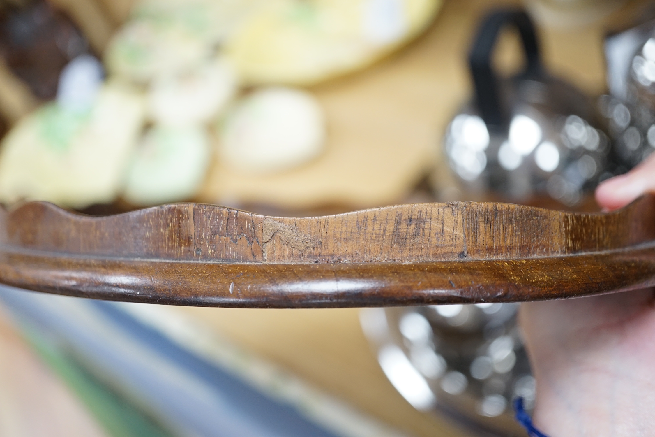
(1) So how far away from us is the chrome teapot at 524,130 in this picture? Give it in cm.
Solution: 62.3cm
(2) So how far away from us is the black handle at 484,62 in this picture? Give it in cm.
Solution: 57.3cm
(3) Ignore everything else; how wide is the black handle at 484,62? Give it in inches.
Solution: 2.6in
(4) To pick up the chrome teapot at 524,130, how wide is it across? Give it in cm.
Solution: 18.1cm
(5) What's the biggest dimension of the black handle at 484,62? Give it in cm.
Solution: 10.5cm
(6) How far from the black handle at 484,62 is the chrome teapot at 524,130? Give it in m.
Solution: 0.087m
